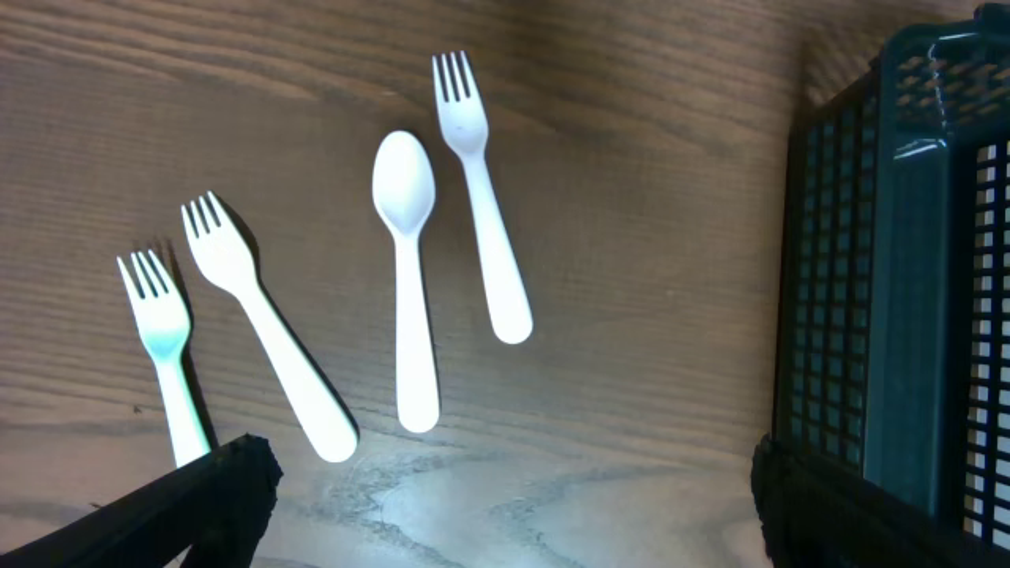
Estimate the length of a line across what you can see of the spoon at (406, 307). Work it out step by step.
Real span ≈ 16.1 cm
Edge pixels: (402, 131), (409, 429)
Span in the image = √((409 - 402)² + (429 - 131)²) = 298 px
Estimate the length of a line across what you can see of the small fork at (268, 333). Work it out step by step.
Real span ≈ 16.0 cm
Edge pixels: (191, 202), (342, 459)
Span in the image = √((342 - 191)² + (459 - 202)²) = 298 px
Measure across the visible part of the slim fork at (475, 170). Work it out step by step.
Real span ≈ 16.5 cm
Edge pixels: (446, 54), (518, 342)
Span in the image = √((518 - 446)² + (342 - 54)²) = 297 px
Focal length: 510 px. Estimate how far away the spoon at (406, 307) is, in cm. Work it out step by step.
Depth = focal length · real span / span in the image = 510 · 16.1 / 298 = 27.6 cm
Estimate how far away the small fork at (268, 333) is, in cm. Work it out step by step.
Depth = focal length · real span / span in the image = 510 · 16.0 / 298 = 27.4 cm
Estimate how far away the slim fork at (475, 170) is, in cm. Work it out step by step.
Depth = focal length · real span / span in the image = 510 · 16.5 / 297 = 28.3 cm
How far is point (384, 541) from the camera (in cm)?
27.7
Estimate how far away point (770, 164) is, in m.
0.30
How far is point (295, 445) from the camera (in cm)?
27.4
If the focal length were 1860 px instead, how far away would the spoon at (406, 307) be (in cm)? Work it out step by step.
Depth = focal length · real span / span in the image = 1860 · 16.1 / 298 = 100.5 cm
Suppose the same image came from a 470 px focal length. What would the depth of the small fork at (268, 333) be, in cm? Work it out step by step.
Depth = focal length · real span / span in the image = 470 · 16.0 / 298 = 25.2 cm
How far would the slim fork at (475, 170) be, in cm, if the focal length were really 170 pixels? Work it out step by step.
Depth = focal length · real span / span in the image = 170 · 16.5 / 297 = 9.4 cm
